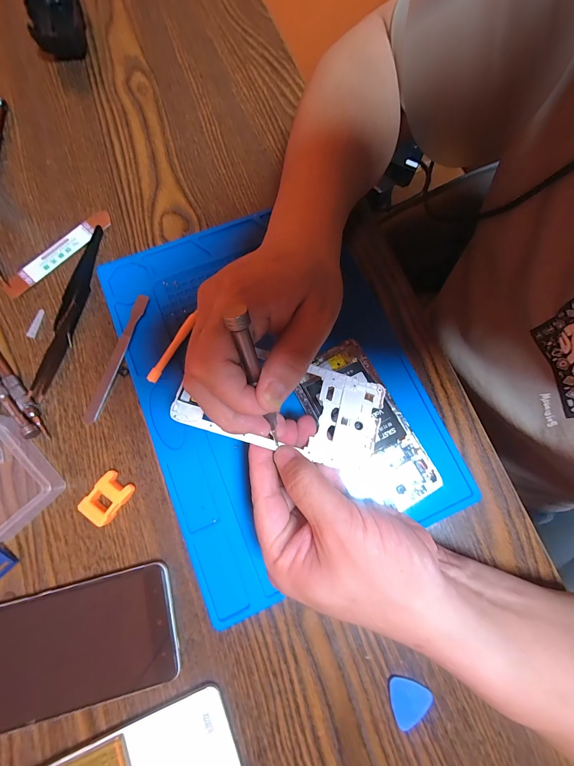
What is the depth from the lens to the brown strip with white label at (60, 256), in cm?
28.4
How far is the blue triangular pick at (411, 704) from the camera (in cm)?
20.9
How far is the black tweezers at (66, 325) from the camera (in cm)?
26.8
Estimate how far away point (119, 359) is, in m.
0.258
